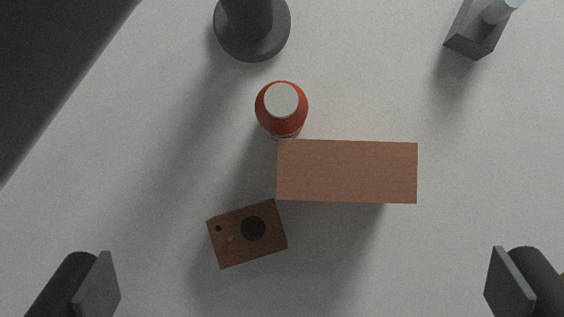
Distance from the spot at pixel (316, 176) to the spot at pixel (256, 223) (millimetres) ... 127
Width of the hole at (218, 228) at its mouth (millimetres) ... 7
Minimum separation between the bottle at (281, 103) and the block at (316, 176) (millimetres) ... 5
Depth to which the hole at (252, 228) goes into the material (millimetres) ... 36
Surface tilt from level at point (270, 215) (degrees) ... 0
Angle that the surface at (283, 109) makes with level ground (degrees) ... 0
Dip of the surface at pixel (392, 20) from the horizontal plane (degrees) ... 0
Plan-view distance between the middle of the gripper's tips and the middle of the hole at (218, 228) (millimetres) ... 79
